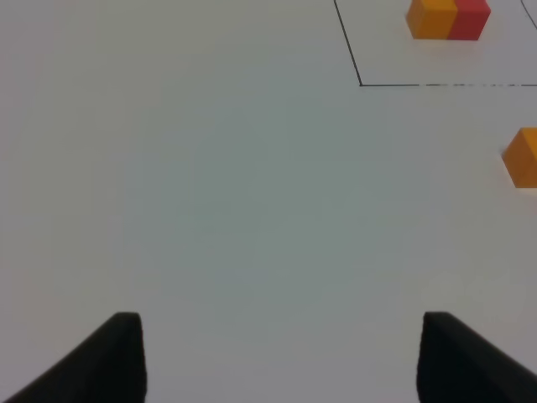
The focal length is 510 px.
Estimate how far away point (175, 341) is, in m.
0.293
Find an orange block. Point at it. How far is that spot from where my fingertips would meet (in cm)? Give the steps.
Where the fingertips would meet: pixel (287, 328), depth ~ 12.4 cm
Orange block: pixel (430, 17), depth ~ 48.2 cm
Ahead = object depth - fingertip depth = 48.2 - 12.4 = 35.8 cm
Right of the fingertips ~ 14.4 cm
Down from the fingertips ~ -20.6 cm
Straight-line distance = sqrt(ahead**2 + right**2 + down**2) = sqrt(35.8**2 + 14.4**2 + (-20.6)**2) = 43.7 cm
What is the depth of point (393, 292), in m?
0.324
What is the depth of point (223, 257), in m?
0.329
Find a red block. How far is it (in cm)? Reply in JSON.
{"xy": [474, 14], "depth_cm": 48.1}
